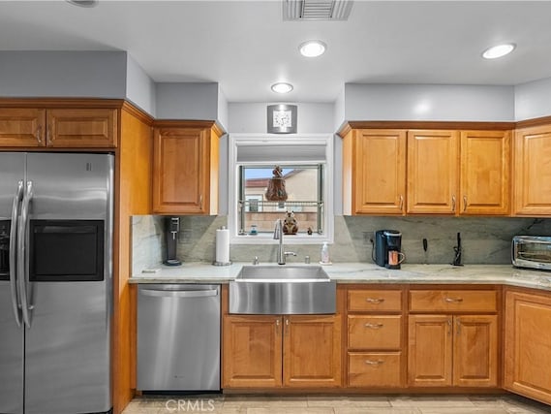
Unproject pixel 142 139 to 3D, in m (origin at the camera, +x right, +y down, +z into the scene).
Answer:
(-1.02, -0.52, 2.78)

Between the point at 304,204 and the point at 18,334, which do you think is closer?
the point at 18,334

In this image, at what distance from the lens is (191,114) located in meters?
2.90

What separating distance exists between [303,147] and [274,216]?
2.36 feet

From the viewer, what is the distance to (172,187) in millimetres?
2959

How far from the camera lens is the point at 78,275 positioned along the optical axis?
232 cm

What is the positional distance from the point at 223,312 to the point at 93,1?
80.5 inches

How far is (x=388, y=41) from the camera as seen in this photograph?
2142 mm

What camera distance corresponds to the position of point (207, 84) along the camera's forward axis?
2.90 metres

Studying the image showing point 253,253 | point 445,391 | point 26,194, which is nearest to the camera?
point 26,194

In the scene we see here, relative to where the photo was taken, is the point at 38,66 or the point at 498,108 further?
the point at 498,108

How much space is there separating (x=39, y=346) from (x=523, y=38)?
352 centimetres

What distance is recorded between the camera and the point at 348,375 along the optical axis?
263 cm

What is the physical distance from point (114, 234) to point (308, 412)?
180 cm

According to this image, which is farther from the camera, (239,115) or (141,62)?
(239,115)

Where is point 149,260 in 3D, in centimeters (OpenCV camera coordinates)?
(-103, 44, 295)

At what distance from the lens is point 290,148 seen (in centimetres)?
343

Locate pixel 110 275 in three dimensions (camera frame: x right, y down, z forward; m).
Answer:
(-1.08, 0.45, 2.37)

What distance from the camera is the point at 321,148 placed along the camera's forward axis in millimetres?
3431

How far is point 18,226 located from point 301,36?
81.1 inches

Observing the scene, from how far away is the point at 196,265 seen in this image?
321 centimetres

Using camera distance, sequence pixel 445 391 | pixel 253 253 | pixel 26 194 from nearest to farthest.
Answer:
pixel 26 194 → pixel 445 391 → pixel 253 253

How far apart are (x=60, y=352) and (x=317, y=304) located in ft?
5.67
